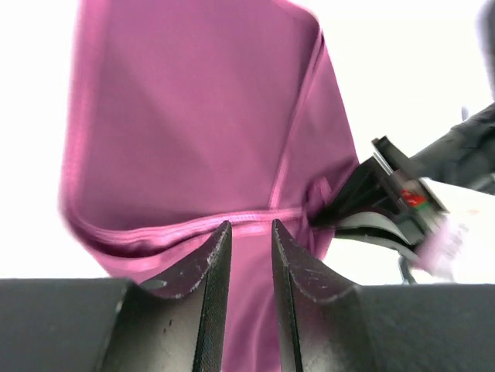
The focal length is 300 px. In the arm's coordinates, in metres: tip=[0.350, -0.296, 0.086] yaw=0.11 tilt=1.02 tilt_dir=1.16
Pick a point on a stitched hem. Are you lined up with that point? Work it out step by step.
Stitched hem: pixel (178, 229)
Going straight down, the gripper lands at: (178, 211)
Gap right in the image ≈ 0.000 m
Gap up in the image ≈ -0.013 m
Image right, in the arm's axes = (cos(yaw), sin(yaw)) = (cos(0.11), sin(0.11)) = (0.994, 0.110)
Image up, in the arm's axes = (-sin(yaw), cos(yaw)) = (-0.110, 0.994)
Move = gap right · image right + gap up · image up = 0.000 · (0.994, 0.110) + (-0.013) · (-0.110, 0.994) = (0.001, -0.013) m
Goal = tip + move = (0.350, -0.296) + (0.001, -0.013) = (0.351, -0.309) m
Distance to move = √(0.001² + (-0.013)²) = 0.013 m
Lined up (within 0.02 m)? 0.013 < 0.02, so yes
